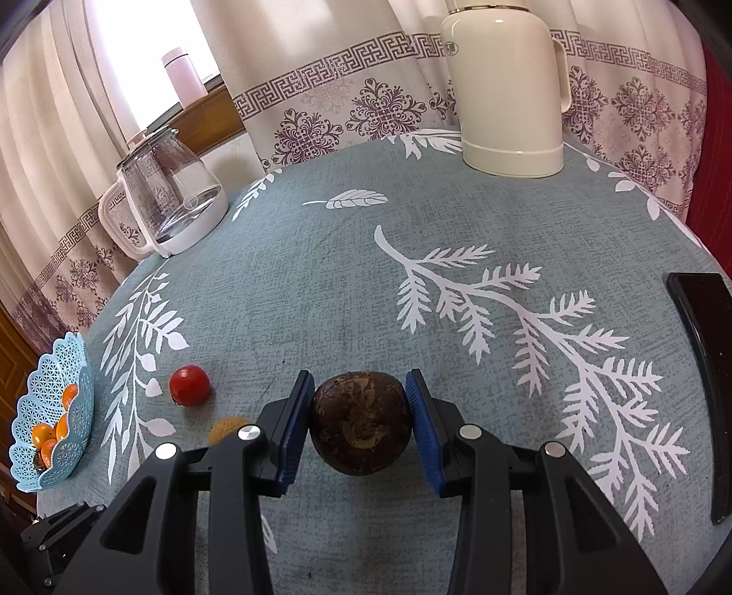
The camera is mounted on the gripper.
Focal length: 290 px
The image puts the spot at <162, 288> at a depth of 12 inches.
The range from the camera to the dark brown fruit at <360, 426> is 4 inches.
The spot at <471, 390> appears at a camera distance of 5 inches.
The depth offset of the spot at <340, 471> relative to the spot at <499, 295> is -2 inches.
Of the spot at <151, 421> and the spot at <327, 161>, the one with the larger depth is the spot at <327, 161>.
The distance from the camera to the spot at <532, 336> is 5 inches.
